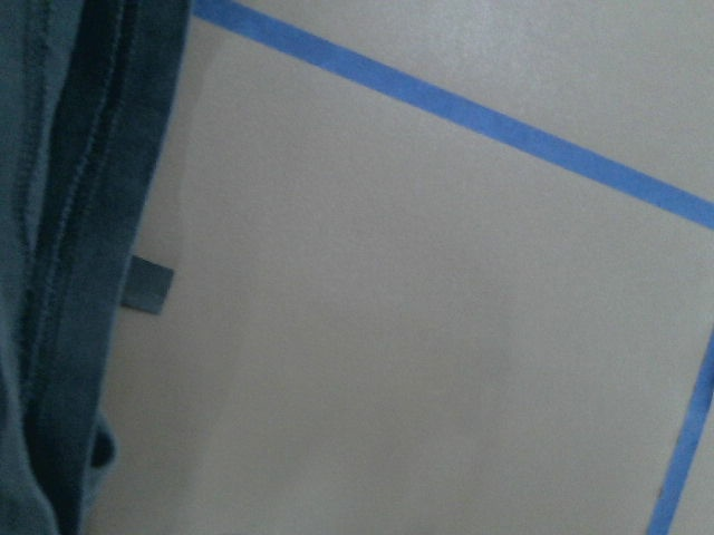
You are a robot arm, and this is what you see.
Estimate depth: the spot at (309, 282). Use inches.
roughly 7.2 inches

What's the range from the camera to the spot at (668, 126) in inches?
roughly 8.1 inches

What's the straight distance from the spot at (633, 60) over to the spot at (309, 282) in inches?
roughly 6.0 inches

